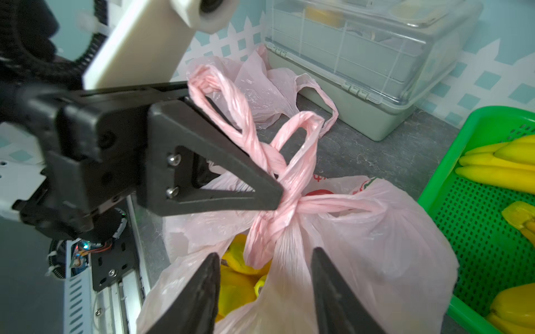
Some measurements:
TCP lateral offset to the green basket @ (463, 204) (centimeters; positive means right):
36.2
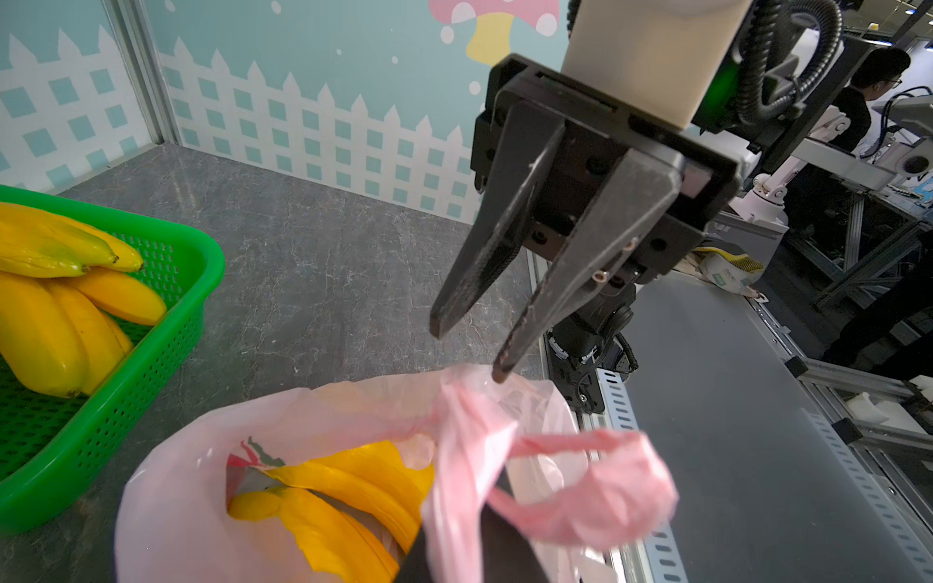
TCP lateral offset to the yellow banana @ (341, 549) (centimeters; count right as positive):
-9.0
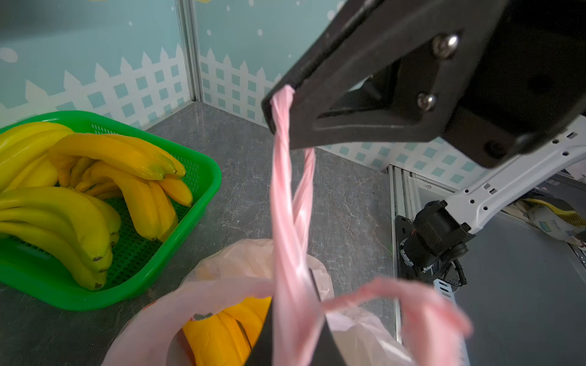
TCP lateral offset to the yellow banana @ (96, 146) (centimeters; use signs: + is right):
-30.4
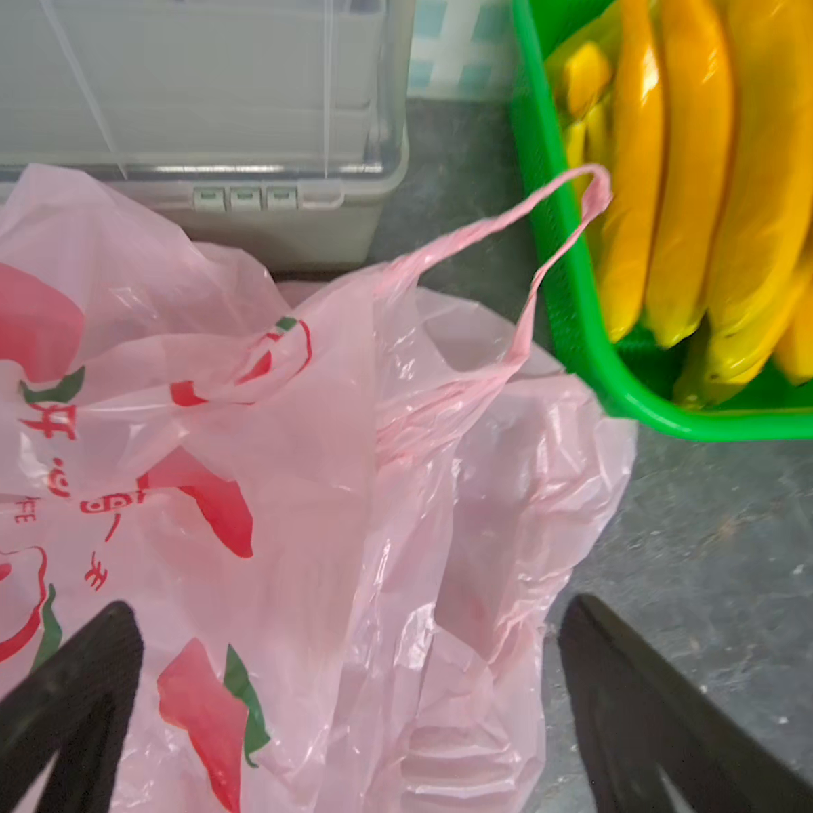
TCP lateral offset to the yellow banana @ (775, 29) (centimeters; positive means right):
22.4
